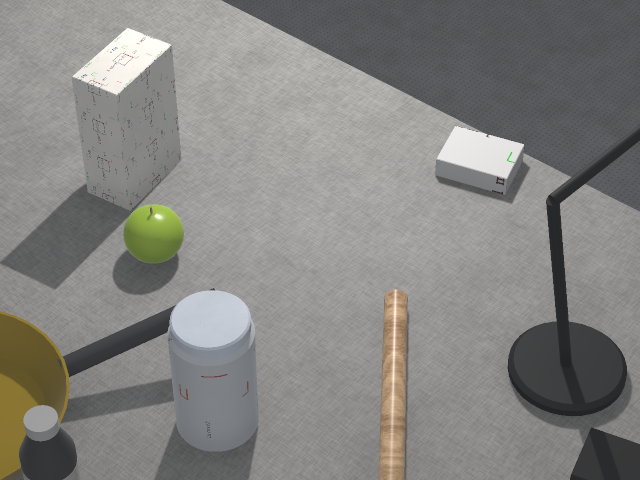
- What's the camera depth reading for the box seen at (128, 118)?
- about 1.69 m
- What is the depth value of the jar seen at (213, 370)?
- about 1.44 m
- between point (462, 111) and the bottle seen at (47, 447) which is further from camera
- point (462, 111)
